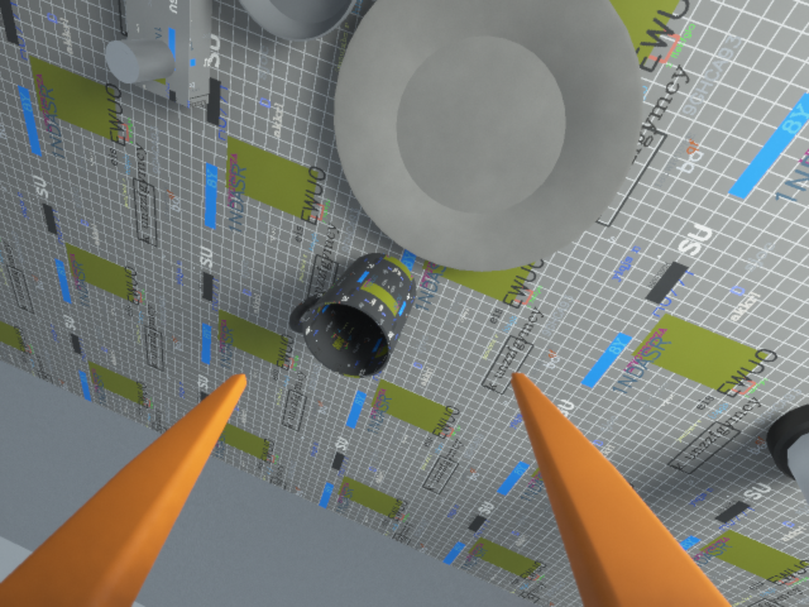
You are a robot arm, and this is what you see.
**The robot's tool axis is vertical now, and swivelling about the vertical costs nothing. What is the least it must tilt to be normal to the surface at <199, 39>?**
90°.

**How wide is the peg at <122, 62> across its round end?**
28mm.

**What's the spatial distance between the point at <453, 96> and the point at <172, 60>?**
221mm.

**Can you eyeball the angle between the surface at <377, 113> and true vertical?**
72°.

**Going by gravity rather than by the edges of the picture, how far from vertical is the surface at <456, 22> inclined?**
70°.

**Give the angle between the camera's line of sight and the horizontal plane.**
54°.

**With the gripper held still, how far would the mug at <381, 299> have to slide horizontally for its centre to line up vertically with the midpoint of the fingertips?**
163mm.

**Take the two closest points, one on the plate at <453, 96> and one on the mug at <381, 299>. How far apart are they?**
23mm.

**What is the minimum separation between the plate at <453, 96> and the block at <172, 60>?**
116mm.

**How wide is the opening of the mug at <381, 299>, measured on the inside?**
73mm.

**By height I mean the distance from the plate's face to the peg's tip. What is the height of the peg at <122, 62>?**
38mm.

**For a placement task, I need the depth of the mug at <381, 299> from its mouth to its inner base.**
89mm.

